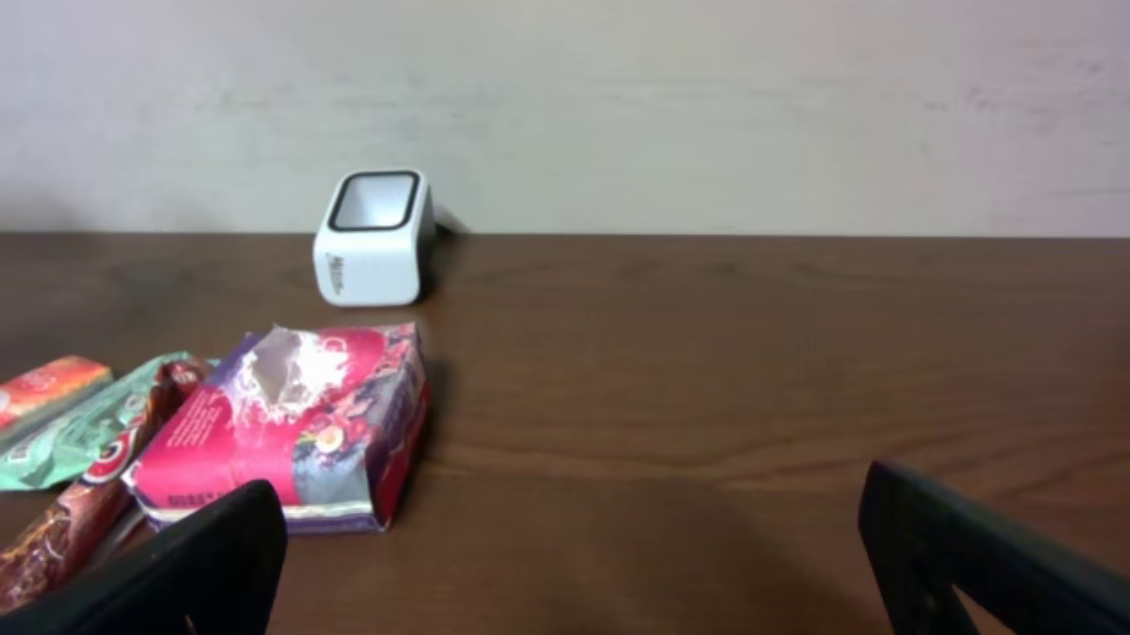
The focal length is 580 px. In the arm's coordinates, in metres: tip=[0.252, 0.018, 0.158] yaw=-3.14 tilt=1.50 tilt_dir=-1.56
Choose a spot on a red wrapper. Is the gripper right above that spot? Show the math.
Red wrapper: pixel (45, 558)
Where the gripper would land: below the image
Error right in the image: about -0.244 m
Error up in the image: about 0.106 m
Image right, in the arm's axes = (cos(yaw), sin(yaw)) = (cos(-3.14), sin(-3.14)) = (-1.000, -0.002)
Image up, in the arm's axes = (-sin(yaw), cos(yaw)) = (0.002, -1.000)
Move = error right * image right + error up * image up = -0.244 * (-1.000, -0.002) + 0.106 * (0.002, -1.000) = (0.244, -0.106) m
Goal = tip + move = (0.252, 0.018) + (0.244, -0.106) = (0.496, -0.088) m
Length of the move = sqrt(0.244^2 + (-0.106)^2) = 0.266 m
Lined up (within 0.02 m)? 0.266 >= 0.02, so no
